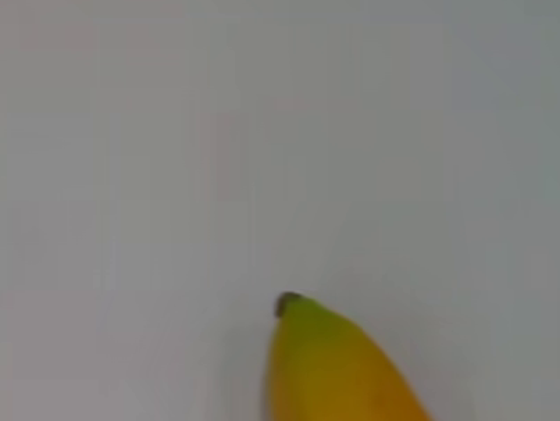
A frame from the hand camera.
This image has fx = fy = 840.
Query: Give me the depth of the spot at (321, 261). Reply in plain English.
Result: Roughly 262 millimetres.
Query: For this image, determine the depth of the spot at (328, 248). Reply in plain English.
Result: It's roughly 265 millimetres from the lens.
Query: Depth estimate for the spot at (99, 374), please. Reply in plain English.
Result: 239 millimetres from the camera.
Query: Check: the spot at (277, 15) nearer than 750 millimetres to camera? Return a boolean.
Result: True
Query: How far would I have to move to get from the spot at (417, 7) to the spot at (99, 374) in a straight line? Reply in plain English.
Result: 188 millimetres or so.
Query: distance camera the spot at (417, 7)
Reply in plain English.
Result: 331 millimetres, roughly.
Query: Judging from the image, how far is the spot at (53, 70) from the spot at (277, 15)? Reply in plain English.
Result: Looks like 87 millimetres.
